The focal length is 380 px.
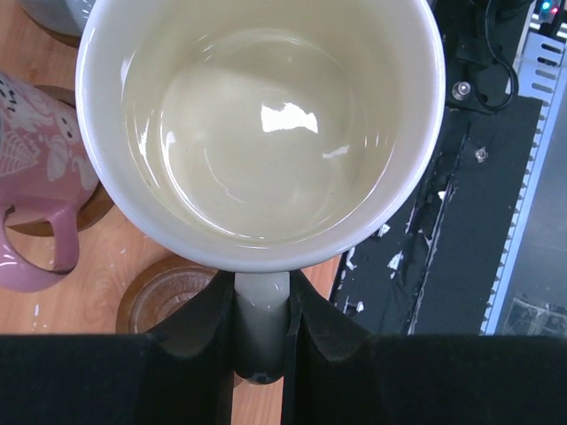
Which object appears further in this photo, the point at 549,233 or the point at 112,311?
the point at 549,233

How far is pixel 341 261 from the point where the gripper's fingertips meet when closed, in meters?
0.159

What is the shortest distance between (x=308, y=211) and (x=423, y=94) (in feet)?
0.165

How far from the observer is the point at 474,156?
0.980 ft

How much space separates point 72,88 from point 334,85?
23.3 cm

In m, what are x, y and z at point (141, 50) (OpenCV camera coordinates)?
(-0.040, -0.045, 0.106)

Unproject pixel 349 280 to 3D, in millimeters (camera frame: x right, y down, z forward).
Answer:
(50, 52, 297)

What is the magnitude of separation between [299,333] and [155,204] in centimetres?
5.1

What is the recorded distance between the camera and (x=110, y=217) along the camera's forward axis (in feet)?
0.923

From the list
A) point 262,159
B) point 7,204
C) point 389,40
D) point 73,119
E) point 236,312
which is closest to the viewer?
point 236,312

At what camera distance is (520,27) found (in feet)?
0.983

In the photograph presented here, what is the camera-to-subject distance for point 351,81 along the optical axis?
0.426 ft

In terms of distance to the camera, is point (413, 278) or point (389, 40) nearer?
point (389, 40)

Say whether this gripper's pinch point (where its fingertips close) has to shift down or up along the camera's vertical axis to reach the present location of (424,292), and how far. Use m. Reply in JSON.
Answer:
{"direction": "down", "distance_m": 0.042}

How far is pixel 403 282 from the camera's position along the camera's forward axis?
0.981 ft

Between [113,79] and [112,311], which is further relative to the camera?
[112,311]

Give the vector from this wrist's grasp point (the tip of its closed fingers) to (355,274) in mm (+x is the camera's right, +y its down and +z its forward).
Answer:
(62, 28, 148)

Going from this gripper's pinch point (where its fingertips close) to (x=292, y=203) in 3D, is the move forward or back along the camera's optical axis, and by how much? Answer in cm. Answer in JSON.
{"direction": "back", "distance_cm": 1.8}

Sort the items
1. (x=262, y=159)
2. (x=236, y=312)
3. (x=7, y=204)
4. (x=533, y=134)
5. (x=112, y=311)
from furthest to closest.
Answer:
(x=533, y=134) > (x=112, y=311) > (x=7, y=204) > (x=262, y=159) > (x=236, y=312)

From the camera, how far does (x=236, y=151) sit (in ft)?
0.433

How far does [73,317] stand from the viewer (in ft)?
0.919

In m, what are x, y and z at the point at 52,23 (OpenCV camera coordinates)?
(-0.153, -0.125, 0.246)

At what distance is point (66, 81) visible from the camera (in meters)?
0.277

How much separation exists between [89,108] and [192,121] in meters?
0.042

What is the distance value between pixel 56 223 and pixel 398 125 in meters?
0.212

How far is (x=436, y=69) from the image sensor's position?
0.318ft

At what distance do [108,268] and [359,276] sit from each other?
19.1 cm
